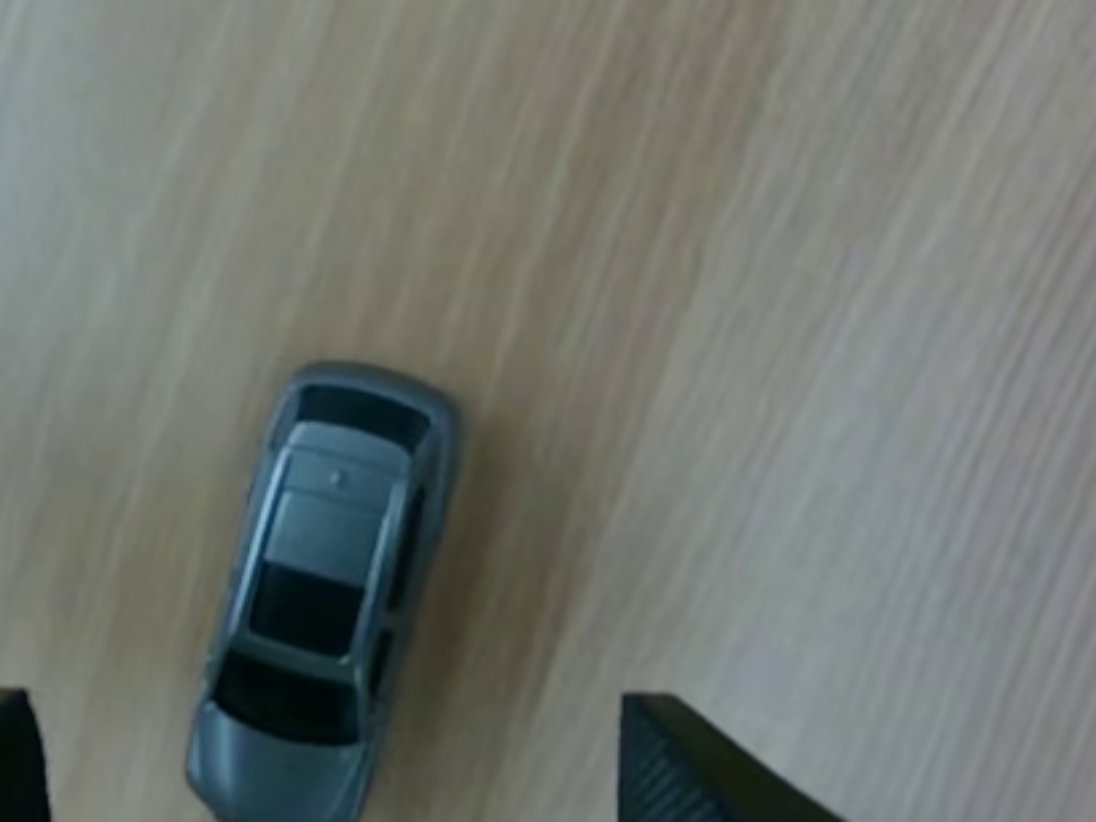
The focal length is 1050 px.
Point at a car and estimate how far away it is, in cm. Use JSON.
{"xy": [315, 603], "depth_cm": 13.7}
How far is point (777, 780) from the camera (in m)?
0.093
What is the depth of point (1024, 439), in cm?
15.4
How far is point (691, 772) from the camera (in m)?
0.094
